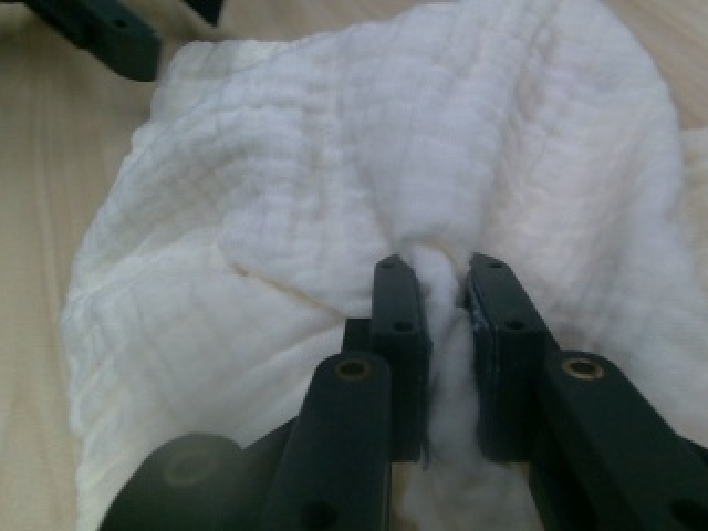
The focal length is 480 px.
Pixel column 414, row 348 is how far from the camera, in inches? Roughly is fine. Use a full sentence.
Answer: The camera sees pixel column 414, row 348 at a depth of 3 inches.
which one closer to camera, pixel column 540, row 337 or pixel column 136, row 390? Use a full sentence.
Answer: From the camera's viewpoint, the closer of pixel column 540, row 337 and pixel column 136, row 390 is pixel column 540, row 337.
depth from camera for pixel column 485, row 461
(in inches) Roughly is fine. Use a full sentence.
Answer: The distance between the lens and pixel column 485, row 461 is 3 inches.
Pixel column 629, row 184 or pixel column 368, row 105: which one is farther away from the camera? Use a full sentence.
Answer: From the camera's viewpoint, the farther of pixel column 629, row 184 and pixel column 368, row 105 is pixel column 368, row 105.
Is pixel column 673, row 209 at less than 2 inches from the camera?
Answer: no
